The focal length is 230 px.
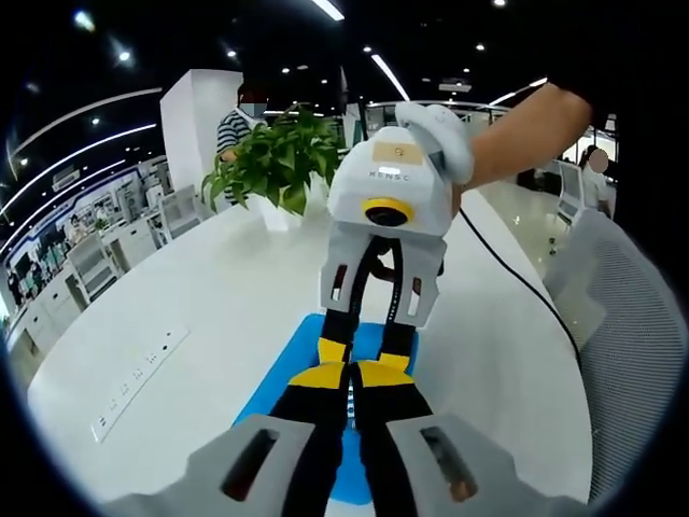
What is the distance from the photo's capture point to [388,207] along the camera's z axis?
0.11 m

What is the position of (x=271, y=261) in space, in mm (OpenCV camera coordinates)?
(-171, 4, 481)

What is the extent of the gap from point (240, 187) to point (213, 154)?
9.156ft

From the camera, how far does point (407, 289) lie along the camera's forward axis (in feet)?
0.50

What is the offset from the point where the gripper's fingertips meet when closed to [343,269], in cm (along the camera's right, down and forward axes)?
(-0.8, -5.1, 5.1)

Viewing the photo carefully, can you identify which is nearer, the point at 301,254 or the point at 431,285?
the point at 431,285

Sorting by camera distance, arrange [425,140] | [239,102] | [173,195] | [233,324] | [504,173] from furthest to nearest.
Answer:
1. [173,195]
2. [239,102]
3. [233,324]
4. [504,173]
5. [425,140]

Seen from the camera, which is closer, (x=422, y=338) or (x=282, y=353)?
(x=282, y=353)

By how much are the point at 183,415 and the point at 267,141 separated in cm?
56.9

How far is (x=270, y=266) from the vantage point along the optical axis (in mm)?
460

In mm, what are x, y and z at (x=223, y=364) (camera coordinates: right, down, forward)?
(-166, 139, 244)

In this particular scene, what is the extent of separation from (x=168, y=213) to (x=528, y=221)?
4419 mm

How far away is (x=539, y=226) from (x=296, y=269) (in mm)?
3291

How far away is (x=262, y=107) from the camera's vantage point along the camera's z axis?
3.738 ft

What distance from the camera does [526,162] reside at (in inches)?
6.61

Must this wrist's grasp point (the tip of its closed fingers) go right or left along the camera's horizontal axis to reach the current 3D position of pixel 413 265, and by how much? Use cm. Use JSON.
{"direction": "right", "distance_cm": 4.1}

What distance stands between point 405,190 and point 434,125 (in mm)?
44

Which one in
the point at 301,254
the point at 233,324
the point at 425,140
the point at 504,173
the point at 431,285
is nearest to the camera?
the point at 425,140

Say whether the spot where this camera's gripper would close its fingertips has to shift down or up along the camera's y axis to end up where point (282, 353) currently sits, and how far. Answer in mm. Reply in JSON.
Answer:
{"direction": "down", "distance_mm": 32}

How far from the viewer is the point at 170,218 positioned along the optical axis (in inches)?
71.02

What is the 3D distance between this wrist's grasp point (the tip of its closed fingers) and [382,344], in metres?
0.04

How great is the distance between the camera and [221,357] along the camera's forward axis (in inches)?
10.06

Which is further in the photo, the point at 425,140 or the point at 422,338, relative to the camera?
the point at 422,338

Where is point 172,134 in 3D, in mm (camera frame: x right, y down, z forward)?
(-2604, -1848, 2200)

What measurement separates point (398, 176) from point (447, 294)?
27.3 cm

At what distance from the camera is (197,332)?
297 mm

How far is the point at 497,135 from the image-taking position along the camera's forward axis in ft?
0.55
